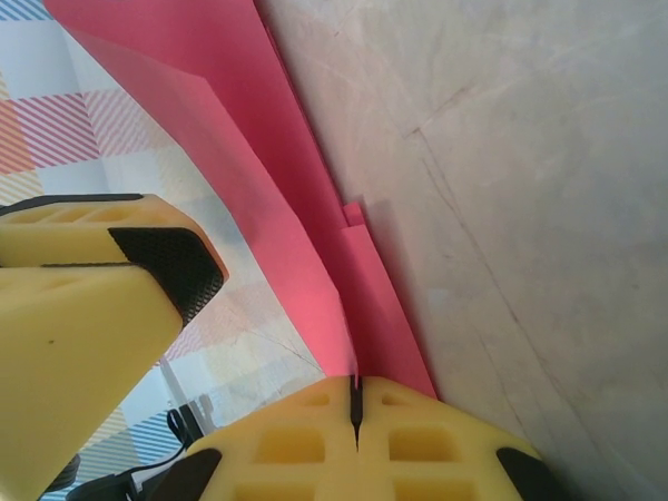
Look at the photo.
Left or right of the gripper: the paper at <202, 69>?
left
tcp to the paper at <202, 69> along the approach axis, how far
37 millimetres
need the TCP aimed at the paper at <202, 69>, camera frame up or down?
up
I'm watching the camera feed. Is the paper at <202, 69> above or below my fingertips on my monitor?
above
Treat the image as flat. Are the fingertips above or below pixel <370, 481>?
above
